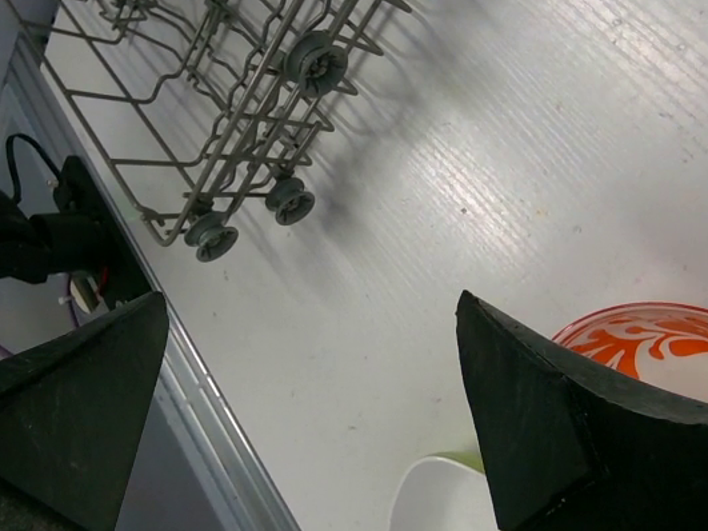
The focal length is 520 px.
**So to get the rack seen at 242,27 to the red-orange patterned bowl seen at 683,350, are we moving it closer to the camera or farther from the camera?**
Closer

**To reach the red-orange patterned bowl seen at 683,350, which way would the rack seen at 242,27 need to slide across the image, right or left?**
Right

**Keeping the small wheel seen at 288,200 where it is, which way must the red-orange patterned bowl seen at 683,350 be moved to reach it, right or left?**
Left

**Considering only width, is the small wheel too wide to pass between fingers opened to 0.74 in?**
Yep

